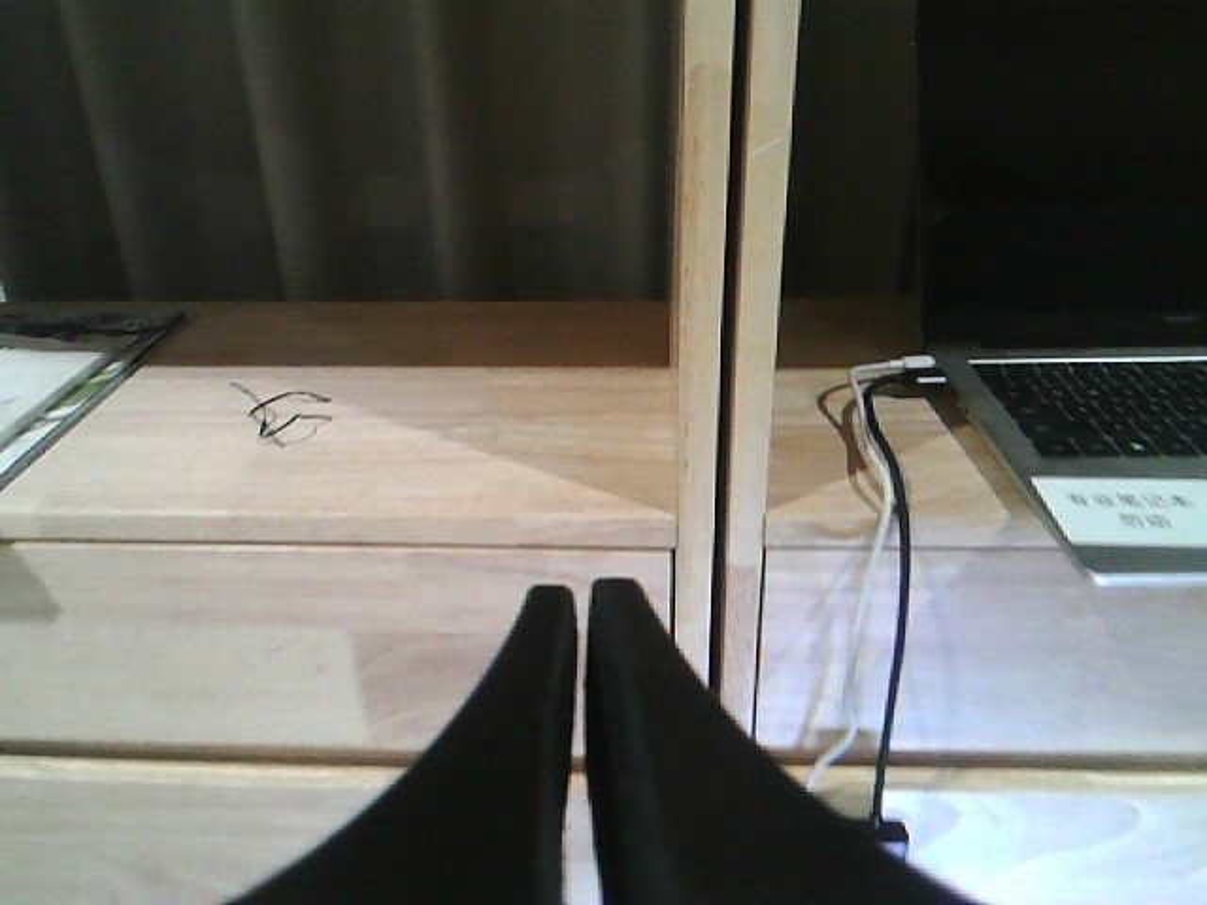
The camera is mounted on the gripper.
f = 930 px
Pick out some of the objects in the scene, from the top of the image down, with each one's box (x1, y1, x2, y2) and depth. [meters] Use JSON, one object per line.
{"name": "silver laptop", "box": [917, 0, 1207, 583], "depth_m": 0.576}
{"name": "black cable", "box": [862, 375, 911, 831], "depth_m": 0.440}

